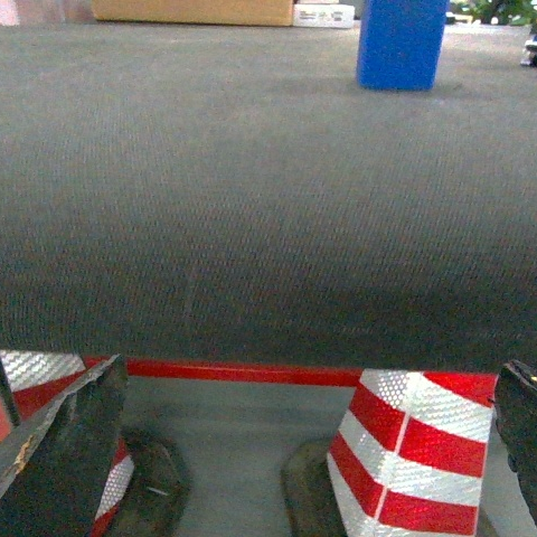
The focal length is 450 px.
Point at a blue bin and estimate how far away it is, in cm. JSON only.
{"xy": [402, 30], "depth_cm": 27.1}
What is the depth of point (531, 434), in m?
0.09
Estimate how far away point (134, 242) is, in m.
0.16
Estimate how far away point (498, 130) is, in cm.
22.6
